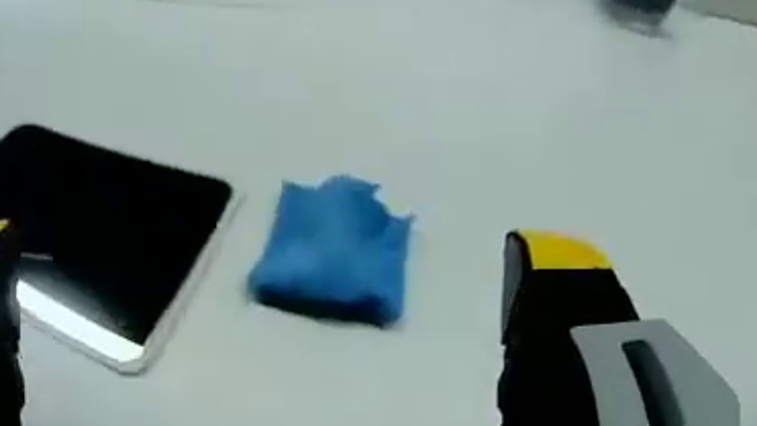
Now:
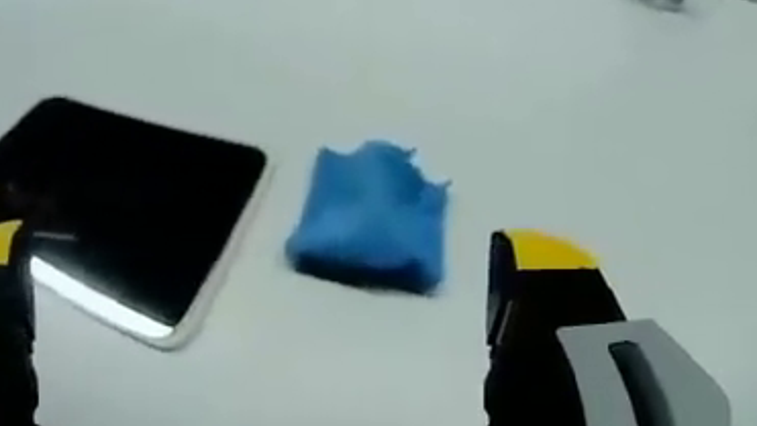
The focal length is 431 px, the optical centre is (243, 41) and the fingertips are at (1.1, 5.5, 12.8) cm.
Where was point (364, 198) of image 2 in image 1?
[328, 232]
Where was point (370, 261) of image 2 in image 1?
[332, 295]
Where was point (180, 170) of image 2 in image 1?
[147, 200]
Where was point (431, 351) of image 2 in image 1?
[394, 382]
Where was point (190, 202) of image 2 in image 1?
[156, 232]
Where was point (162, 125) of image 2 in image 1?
[130, 156]
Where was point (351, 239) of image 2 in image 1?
[314, 272]
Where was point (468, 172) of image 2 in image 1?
[436, 204]
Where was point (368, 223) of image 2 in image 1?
[331, 257]
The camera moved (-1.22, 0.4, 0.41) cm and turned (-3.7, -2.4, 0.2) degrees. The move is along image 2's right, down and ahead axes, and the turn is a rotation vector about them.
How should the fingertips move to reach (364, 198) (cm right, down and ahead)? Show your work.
Match in image 1: (328, 232)
Lens distortion: too large to triangulate
Estimated depth ≈ 23.9 cm
Right of the camera ≈ 7.3 cm
Down from the camera ≈ 9.4 cm
Offset = (right, down, depth) - fingertips = (7.3, 9.4, 23.9) - (1.1, 5.5, 12.8) = (6.2, 3.9, 11.1) cm
Between the fingers? no
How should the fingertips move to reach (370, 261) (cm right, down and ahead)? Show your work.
Match in image 1: (332, 295)
Lens distortion: too large to triangulate
Estimated depth ≈ 20.1 cm
Right of the camera ≈ 6.8 cm
Down from the camera ≈ 11.8 cm
Offset = (right, down, depth) - fingertips = (6.8, 11.8, 20.1) - (1.1, 5.5, 12.8) = (5.7, 6.3, 7.3) cm
Between the fingers? no
